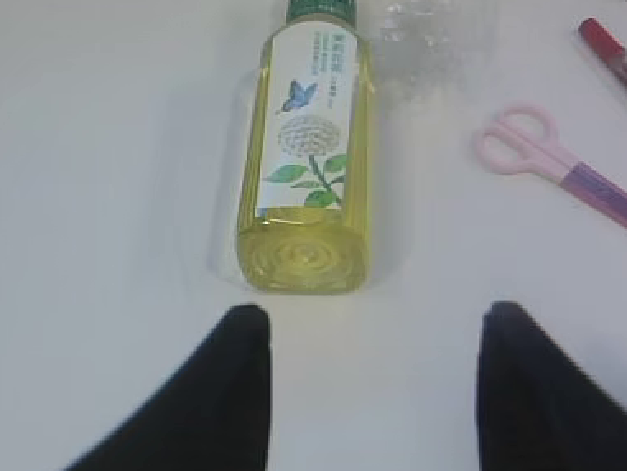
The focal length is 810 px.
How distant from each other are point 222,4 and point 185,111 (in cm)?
9.3

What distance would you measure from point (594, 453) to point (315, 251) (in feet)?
0.937

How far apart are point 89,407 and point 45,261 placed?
81 mm

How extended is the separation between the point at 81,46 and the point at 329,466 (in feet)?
0.948

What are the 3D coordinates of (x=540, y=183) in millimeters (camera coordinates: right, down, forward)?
(123, -28, 433)

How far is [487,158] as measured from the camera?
0.439m

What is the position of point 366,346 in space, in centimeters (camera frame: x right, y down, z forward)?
(2.5, 5.1, 38.3)

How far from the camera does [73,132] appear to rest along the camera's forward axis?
1.485ft

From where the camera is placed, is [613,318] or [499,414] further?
[613,318]

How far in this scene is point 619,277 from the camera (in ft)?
1.316

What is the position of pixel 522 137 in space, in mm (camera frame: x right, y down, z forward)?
(117, -54, 445)

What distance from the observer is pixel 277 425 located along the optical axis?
364mm

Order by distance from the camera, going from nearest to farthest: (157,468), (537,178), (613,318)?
(157,468)
(613,318)
(537,178)

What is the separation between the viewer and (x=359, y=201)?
14.28 inches

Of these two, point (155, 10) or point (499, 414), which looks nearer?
point (499, 414)

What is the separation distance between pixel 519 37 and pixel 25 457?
13.97 inches

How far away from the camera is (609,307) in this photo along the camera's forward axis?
1.288 ft

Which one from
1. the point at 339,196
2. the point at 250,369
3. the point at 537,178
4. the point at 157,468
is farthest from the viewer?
the point at 537,178

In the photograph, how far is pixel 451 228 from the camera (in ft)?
1.369

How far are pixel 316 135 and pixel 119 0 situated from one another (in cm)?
21.4

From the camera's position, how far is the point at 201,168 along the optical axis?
1.438 ft

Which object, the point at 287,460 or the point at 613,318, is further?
the point at 613,318

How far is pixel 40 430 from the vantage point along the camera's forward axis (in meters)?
0.364
